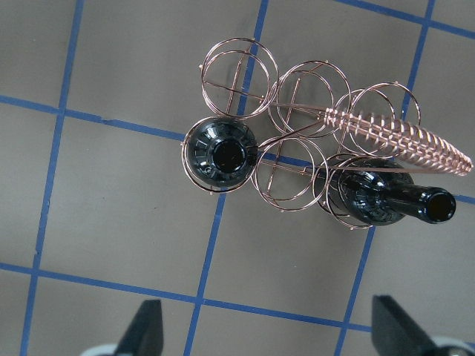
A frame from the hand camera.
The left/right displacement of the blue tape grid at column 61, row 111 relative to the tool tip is 26 cm to the left.
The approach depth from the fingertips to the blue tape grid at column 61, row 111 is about 33 cm.
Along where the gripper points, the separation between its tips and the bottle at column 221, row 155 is 9 cm.
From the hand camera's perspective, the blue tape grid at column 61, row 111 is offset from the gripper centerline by 12 cm up.
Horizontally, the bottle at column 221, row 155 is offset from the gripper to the left.
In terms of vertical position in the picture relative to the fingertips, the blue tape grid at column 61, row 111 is further up.
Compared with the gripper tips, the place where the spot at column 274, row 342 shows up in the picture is lower.
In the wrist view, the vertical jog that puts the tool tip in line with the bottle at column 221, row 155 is 7 cm up.
